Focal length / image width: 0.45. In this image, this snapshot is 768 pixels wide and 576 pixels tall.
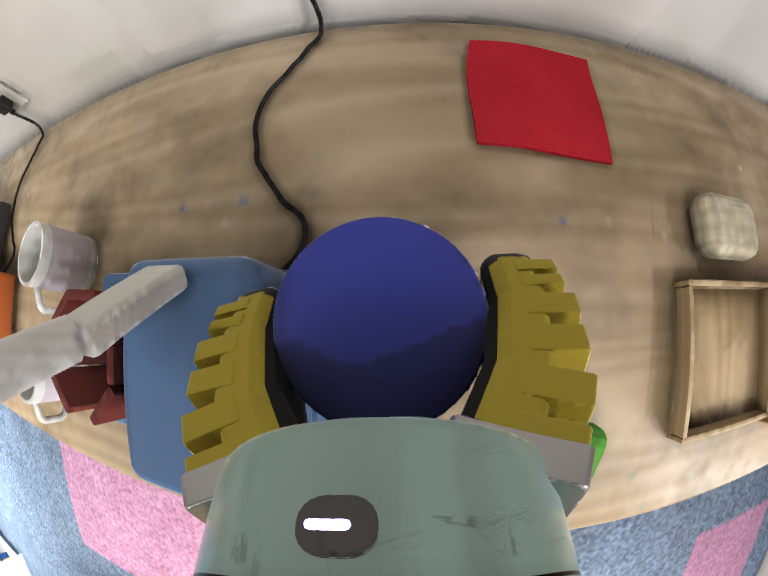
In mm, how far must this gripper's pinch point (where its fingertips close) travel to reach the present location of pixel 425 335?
29

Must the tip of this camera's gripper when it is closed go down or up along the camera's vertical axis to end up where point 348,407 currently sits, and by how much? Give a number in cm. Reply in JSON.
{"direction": "down", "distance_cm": 2.1}

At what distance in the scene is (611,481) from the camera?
0.250 metres

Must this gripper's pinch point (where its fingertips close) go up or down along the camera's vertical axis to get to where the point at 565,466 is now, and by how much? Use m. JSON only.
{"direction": "down", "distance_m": 0.018}

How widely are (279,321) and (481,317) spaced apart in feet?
0.184

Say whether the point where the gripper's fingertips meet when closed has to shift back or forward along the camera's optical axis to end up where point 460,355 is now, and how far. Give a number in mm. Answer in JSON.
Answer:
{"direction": "back", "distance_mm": 29}

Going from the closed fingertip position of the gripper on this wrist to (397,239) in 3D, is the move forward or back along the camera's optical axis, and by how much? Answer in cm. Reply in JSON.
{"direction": "back", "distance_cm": 2.3}

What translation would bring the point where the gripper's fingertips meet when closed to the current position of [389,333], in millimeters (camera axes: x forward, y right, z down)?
(-26, 1, 1)

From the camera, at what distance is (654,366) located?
259 millimetres

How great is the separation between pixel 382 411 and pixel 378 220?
53 mm

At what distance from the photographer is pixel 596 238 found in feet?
0.923

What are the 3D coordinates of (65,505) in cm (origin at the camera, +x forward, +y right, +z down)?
(121.2, -206.7, 141.2)

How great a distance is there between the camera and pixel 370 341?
0.092 metres

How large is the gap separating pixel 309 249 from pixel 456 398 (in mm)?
58

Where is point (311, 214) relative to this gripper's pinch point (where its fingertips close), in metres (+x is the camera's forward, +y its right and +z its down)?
(0.195, -0.068, -0.081)

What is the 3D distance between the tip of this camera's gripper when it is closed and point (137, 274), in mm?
130

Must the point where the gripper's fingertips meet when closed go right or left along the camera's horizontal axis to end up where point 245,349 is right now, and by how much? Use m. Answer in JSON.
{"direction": "left", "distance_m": 0.039}

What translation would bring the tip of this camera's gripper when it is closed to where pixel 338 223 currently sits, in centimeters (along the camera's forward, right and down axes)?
(19.1, -4.2, -7.1)

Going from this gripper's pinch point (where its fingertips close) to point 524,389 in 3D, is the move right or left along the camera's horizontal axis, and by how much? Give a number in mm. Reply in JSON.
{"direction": "right", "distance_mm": 28}

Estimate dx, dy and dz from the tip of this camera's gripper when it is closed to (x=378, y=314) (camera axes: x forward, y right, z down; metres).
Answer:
(-0.025, -0.002, -0.004)
